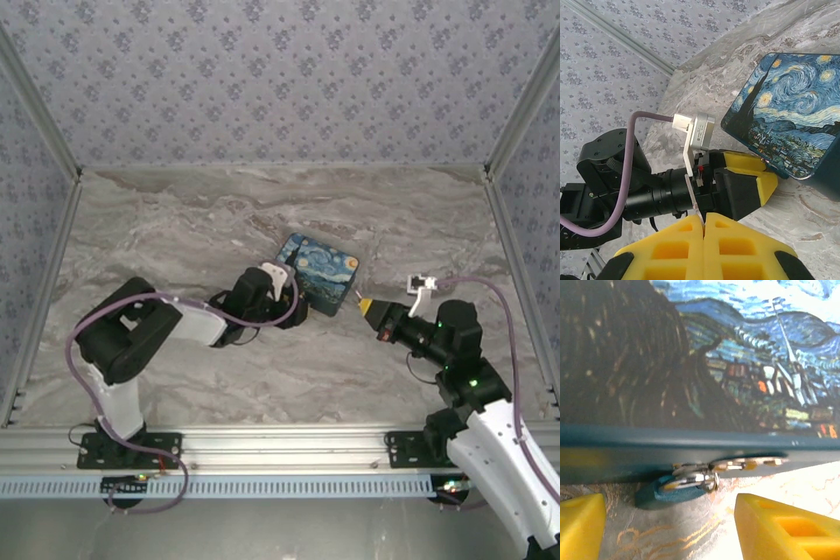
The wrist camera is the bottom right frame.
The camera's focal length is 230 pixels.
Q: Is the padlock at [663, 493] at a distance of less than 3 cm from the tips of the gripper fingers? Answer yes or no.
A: Yes
